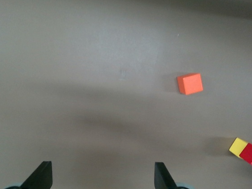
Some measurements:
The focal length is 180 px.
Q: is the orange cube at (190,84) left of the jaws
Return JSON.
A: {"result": false}
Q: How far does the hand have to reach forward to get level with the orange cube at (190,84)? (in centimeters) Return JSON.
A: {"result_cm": 32.3}
